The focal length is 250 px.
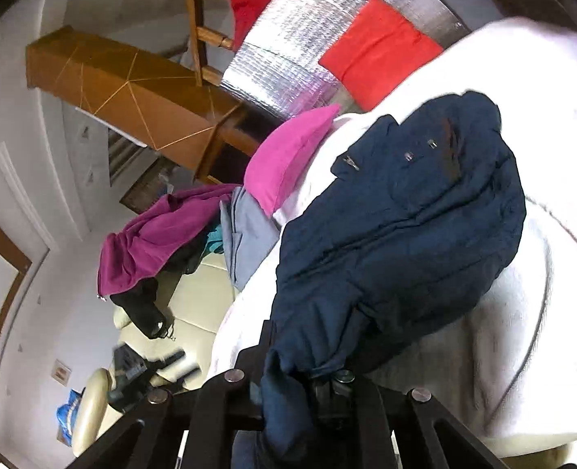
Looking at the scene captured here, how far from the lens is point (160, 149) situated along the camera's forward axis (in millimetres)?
1224

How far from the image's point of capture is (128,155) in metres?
3.78

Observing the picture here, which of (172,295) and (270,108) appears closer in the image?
(172,295)

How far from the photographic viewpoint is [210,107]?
1.08 m

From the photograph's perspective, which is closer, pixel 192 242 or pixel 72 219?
pixel 192 242

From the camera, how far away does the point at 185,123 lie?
106.2 centimetres

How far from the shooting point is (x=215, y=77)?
108.9 centimetres

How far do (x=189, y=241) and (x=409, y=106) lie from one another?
0.84 metres

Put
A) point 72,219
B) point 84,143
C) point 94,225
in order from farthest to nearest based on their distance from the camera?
point 94,225 > point 72,219 > point 84,143

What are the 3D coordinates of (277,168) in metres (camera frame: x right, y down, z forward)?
(-0.033, -0.195, 0.721)

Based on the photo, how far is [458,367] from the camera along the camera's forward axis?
148mm

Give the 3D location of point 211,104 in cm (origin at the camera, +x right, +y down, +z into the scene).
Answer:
(-37.9, -66.0, 109.4)

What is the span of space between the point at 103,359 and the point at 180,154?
3.54 meters

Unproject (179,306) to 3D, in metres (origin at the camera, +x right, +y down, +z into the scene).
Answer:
(-0.405, 0.257, 0.833)

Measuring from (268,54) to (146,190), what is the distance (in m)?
4.30

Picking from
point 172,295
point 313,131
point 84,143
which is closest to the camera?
point 313,131

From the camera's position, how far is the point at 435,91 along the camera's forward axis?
1.311ft

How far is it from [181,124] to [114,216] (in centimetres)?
371.3

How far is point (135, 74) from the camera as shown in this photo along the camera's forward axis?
3.037 feet

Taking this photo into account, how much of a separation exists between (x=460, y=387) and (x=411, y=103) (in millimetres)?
566

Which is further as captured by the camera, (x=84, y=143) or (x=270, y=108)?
(x=84, y=143)

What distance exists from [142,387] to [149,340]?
579 millimetres

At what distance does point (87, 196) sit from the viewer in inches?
117.96
